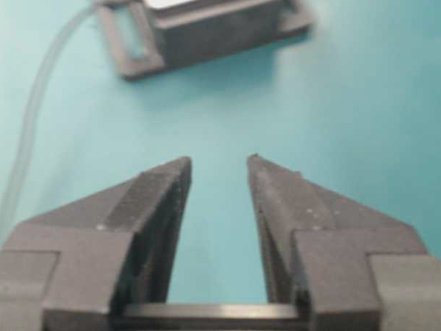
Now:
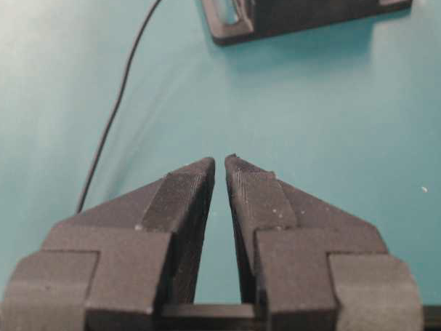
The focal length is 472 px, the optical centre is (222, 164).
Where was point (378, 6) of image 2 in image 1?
[280, 32]
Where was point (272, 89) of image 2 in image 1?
[186, 122]
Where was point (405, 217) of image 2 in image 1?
hidden
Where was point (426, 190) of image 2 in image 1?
hidden
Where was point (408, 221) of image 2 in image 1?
hidden
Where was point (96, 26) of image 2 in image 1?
out of view
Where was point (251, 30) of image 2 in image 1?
[158, 61]
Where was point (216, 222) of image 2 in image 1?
hidden
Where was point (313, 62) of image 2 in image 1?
[224, 90]
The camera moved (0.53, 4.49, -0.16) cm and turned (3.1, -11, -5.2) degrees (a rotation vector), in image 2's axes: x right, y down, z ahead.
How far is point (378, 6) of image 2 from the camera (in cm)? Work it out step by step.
Same point in image 1: (280, 32)
Lens distortion: small
Corrected for the turn = (280, 32) rotated by (-3.1, 11, 5.2) degrees = (385, 64)
Shift in y = 64 − 6 = 58 px
Pixels from centre = 64 − 164 = -100 px
Depth = (focal length × move down − pixels from centre × move ahead) / shift = (472 × 4.49 − (-100) × (-0.16)) / 58 = (2119.28 − 16) / 58 = 2103.28 / 58 = 36.3 cm
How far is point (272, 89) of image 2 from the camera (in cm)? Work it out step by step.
Same point in image 1: (186, 122)
Lens distortion: small
Corrected for the turn = (186, 122) rotated by (-3.1, 11, 5.2) degrees = (280, 149)
Shift in y = 149 − 89 = 60 px
Pixels from centre = 149 − 164 = -15 px
Depth = (focal length × move down − pixels from centre × move ahead) / shift = (472 × 4.49 − (-15) × (-0.16)) / 60 = (2119.28 − 2.4) / 60 = 2116.88 / 60 = 35.3 cm
